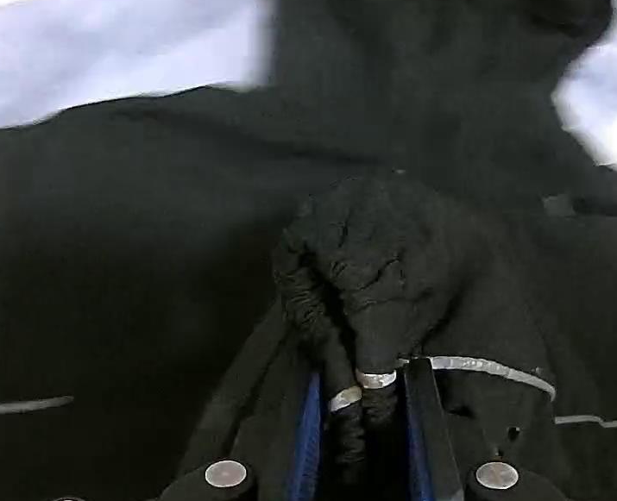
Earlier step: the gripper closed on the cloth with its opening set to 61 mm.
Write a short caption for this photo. A gripper pinches a gathered piece of black cloth with pale trim, with a white surface behind it.
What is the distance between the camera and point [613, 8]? approximately 337 millimeters
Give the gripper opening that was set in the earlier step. 61 mm
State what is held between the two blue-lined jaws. A bunched-up fold of dark fabric is between the blue-lined jaws.
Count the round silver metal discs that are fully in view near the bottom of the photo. two
